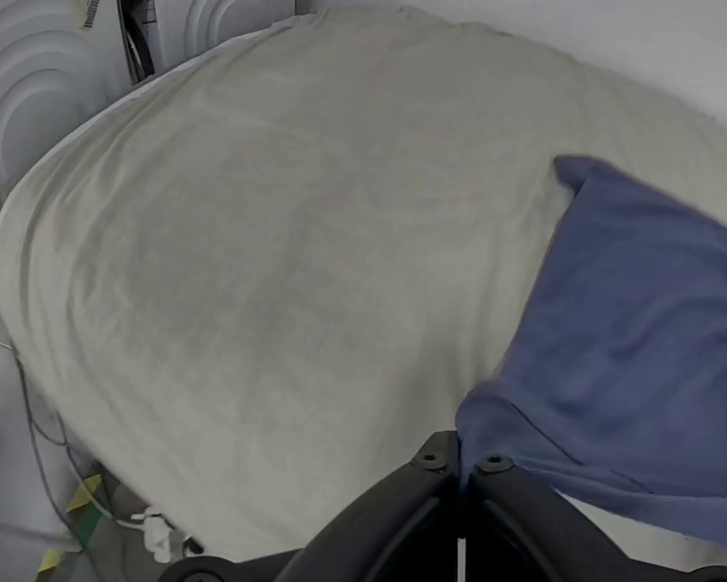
closer to camera: the spot at pixel x=227, y=75 or the spot at pixel x=145, y=312? Return JSON.
Answer:
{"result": "spot at pixel x=145, y=312"}
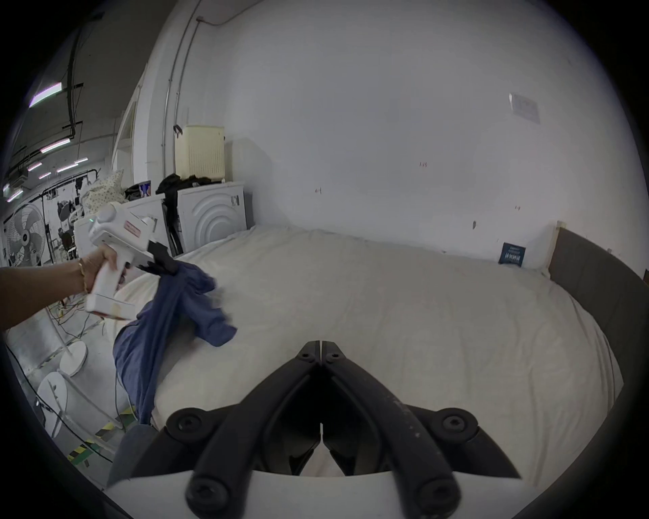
closer to camera: the spot at pixel x=204, y=154 or the spot at pixel x=290, y=281? Return JSON.
Answer:
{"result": "spot at pixel x=290, y=281"}
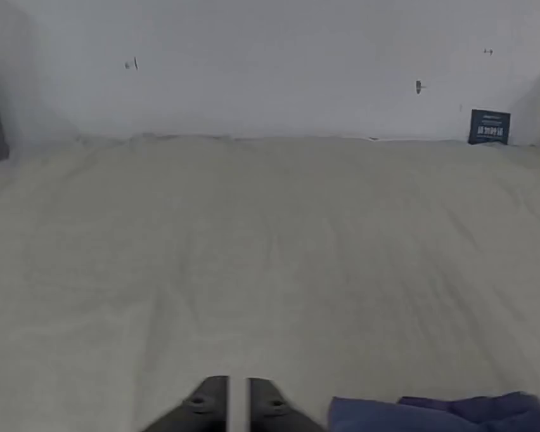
closer to camera: the spot at pixel x=412, y=373 or the spot at pixel x=338, y=147? Return JSON.
Answer:
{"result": "spot at pixel x=412, y=373"}
